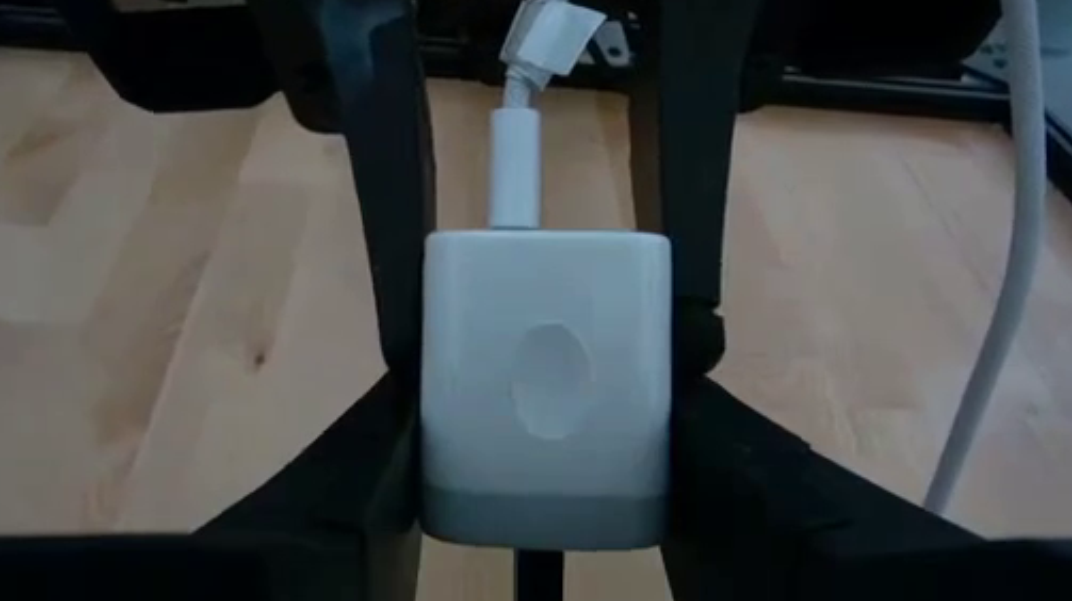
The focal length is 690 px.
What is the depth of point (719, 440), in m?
0.077
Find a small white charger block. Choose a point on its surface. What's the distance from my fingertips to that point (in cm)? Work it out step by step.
Where the fingertips would meet: at (533, 391), depth: about 10.9 cm
Small white charger block: at (548, 303), depth: about 9.0 cm
Ahead = object depth - fingertip depth = 9.0 - 10.9 = -1.9 cm
Right of the fingertips: about 0.0 cm
Down from the fingertips: about -1.5 cm
Distance = sqrt(ahead^2 + right^2 + down^2) = sqrt((-1.9)^2 + 0.0^2 + (-1.5)^2) = 2.4 cm
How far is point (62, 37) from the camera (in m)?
0.447
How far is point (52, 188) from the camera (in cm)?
36.5
